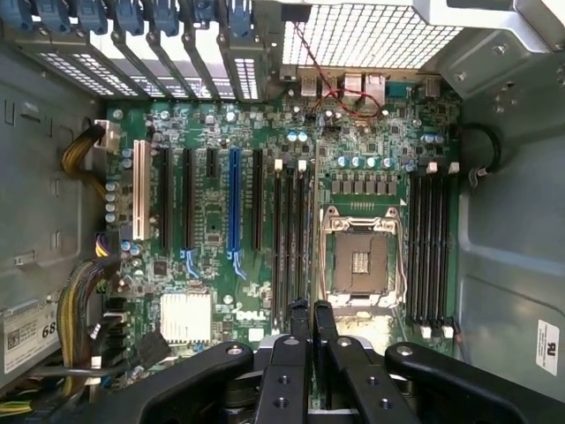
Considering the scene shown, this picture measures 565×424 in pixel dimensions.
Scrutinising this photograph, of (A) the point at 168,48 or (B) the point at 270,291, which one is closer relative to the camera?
(A) the point at 168,48

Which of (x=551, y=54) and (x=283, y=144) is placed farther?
(x=283, y=144)

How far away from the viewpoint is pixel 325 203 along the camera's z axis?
1.038 ft

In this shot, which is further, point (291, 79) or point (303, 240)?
point (303, 240)

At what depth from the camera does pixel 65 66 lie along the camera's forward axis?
232 millimetres

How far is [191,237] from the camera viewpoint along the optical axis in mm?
303

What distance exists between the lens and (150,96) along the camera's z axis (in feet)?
0.984

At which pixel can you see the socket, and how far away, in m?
(363, 260), 0.318 m

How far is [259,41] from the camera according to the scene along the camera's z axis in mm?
201

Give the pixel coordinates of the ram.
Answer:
(313, 266)

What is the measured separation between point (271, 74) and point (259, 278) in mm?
178

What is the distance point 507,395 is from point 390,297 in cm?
24.8

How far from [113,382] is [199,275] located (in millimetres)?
124

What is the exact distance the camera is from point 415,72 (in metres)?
0.285

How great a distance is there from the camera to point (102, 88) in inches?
10.96

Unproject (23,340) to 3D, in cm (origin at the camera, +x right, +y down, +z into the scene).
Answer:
(-16.7, 8.1, 22.2)

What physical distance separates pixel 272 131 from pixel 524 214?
0.677ft

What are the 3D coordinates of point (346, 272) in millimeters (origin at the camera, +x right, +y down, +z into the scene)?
(59, 52, 317)

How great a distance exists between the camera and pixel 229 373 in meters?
0.095
